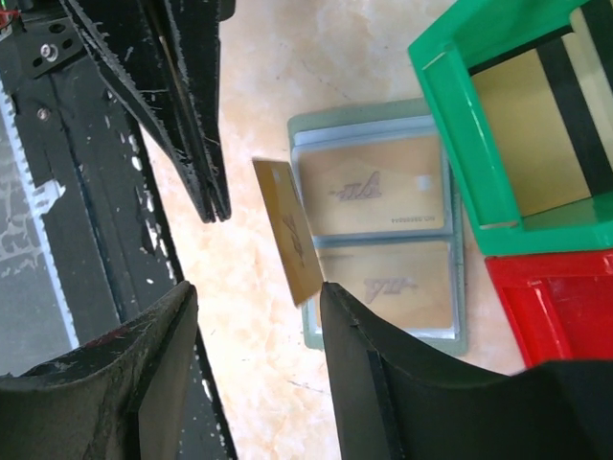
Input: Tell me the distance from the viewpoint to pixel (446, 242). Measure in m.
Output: About 0.258 m
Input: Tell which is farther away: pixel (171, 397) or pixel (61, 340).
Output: Pixel (61, 340)
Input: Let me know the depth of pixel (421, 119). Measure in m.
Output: About 0.253 m
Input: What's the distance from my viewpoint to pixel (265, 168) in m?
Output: About 0.247 m
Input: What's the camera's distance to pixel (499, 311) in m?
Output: About 0.258 m
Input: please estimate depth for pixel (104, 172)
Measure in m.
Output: About 0.328 m
